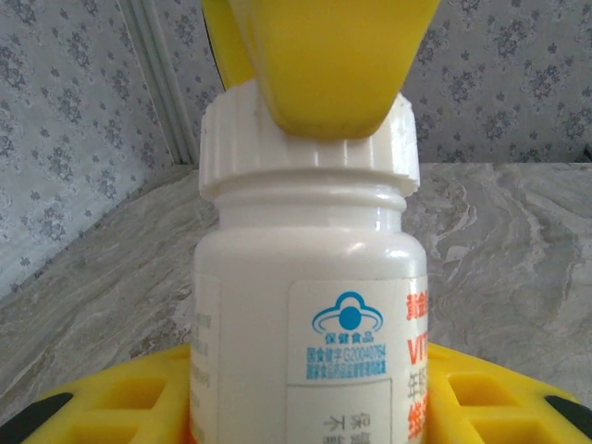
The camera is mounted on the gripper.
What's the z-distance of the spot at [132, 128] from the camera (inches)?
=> 25.4 inches, roughly.
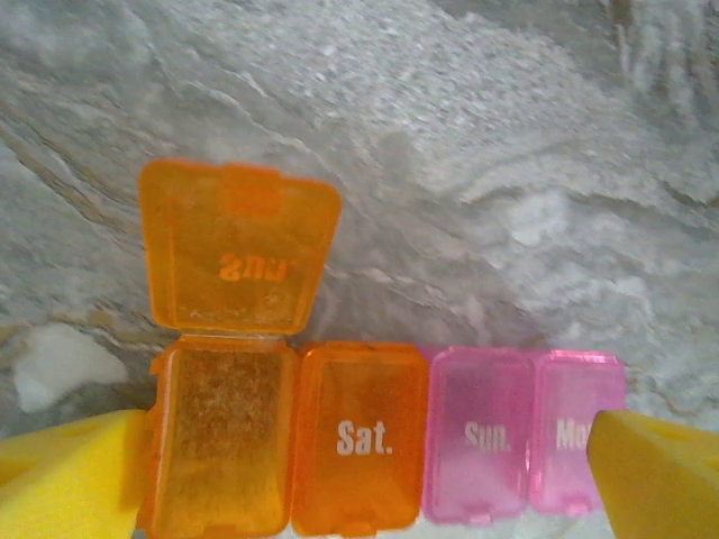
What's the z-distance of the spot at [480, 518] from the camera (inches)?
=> 4.0 inches, roughly.
